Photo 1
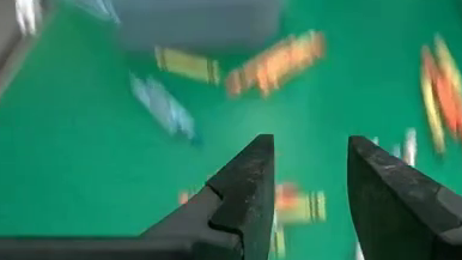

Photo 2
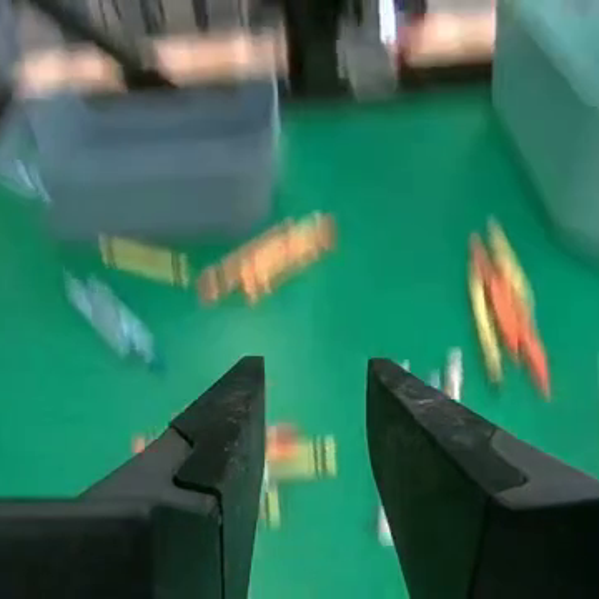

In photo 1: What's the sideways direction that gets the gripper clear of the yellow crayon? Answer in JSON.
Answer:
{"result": "left"}
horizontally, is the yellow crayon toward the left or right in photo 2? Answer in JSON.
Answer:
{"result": "right"}
